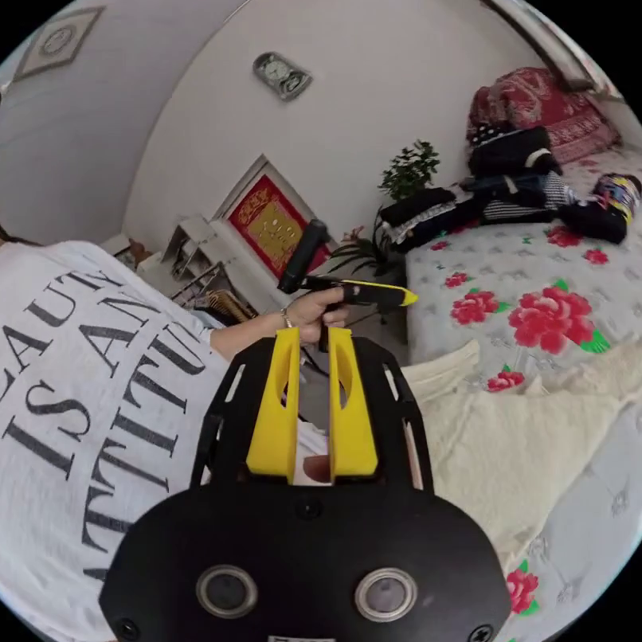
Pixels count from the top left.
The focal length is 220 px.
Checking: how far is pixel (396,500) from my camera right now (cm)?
~4 centimetres
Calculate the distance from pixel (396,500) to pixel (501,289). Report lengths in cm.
~73 centimetres
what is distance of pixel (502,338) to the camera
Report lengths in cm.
~43 centimetres
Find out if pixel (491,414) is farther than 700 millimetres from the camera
no
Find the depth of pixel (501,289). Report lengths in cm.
~54 centimetres
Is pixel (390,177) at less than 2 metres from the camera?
yes
